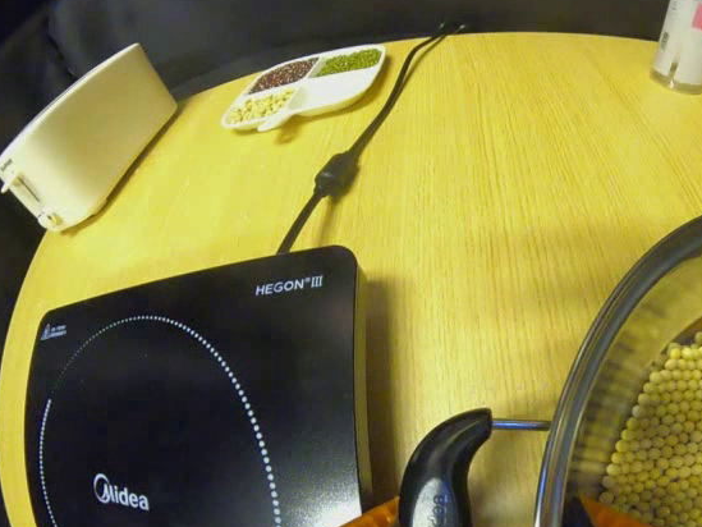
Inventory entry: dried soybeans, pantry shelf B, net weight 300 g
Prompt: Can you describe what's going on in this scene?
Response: A light wood table with a rounded edge holds a black cooktop, a white toaster-like appliance and a white divided dish of beans and grains. At the lower right is a clear-sided container with a metal rim, a black handle and many pale yellow round beans inside. A black cord runs from the cooktop toward the far edge of the table.

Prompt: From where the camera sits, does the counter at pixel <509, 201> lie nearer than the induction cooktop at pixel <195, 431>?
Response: No.

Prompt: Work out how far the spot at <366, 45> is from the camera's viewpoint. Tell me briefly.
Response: About 41.4 cm.

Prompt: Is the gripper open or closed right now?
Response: It looks open.

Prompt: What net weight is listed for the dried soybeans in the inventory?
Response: 300 g

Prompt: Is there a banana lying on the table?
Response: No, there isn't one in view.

